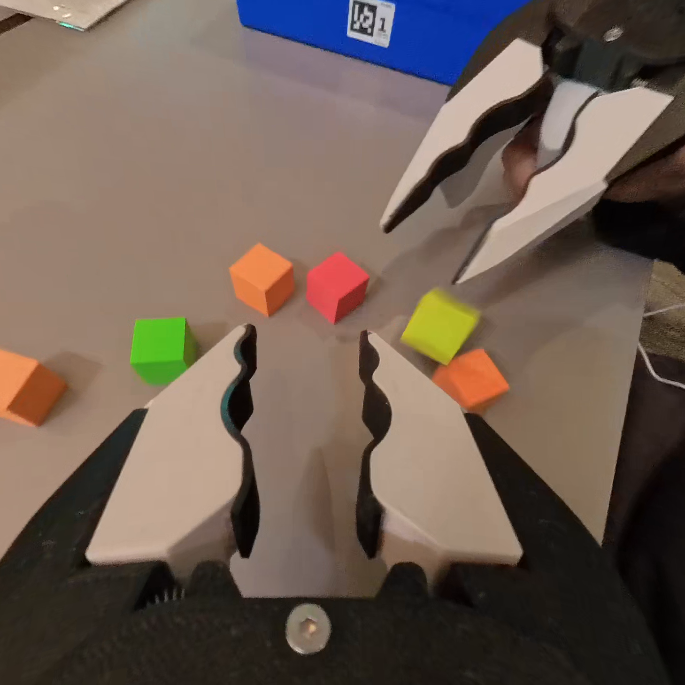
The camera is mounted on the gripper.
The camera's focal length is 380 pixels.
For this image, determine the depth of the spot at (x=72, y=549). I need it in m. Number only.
0.057
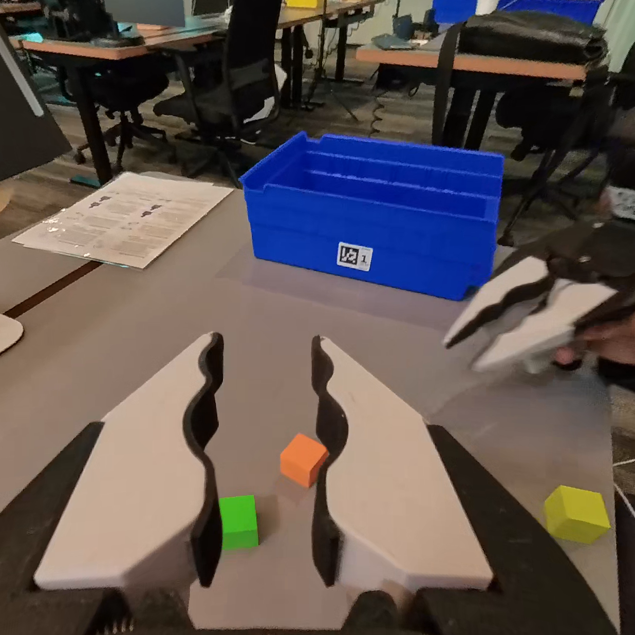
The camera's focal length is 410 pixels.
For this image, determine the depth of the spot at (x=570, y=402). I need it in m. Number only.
0.392
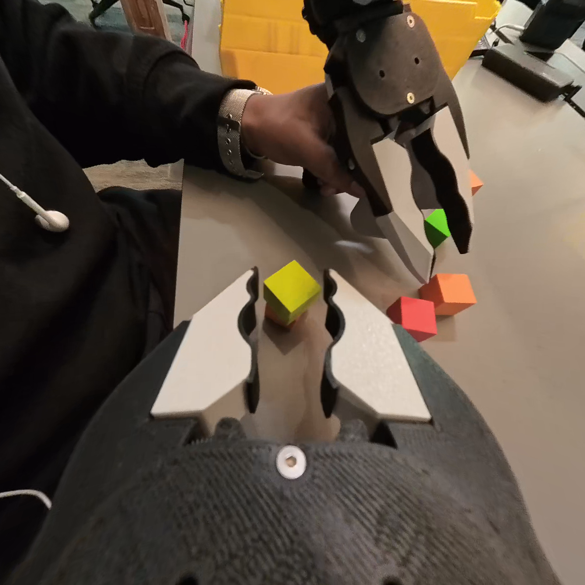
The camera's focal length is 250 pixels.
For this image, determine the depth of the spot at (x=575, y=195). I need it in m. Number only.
0.294
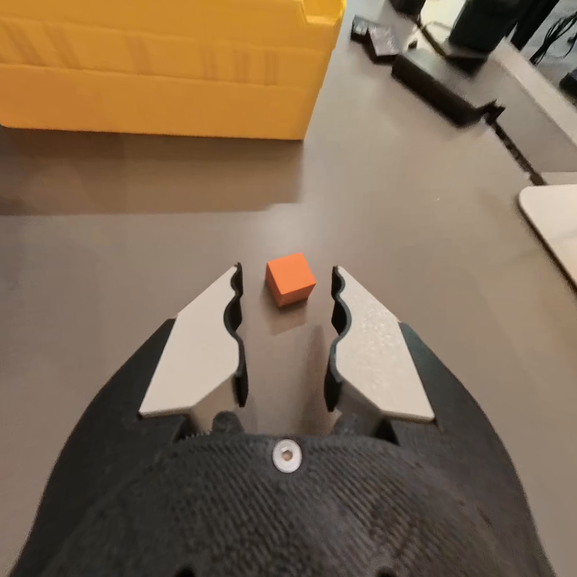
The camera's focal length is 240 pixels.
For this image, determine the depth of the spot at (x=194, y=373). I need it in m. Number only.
0.071
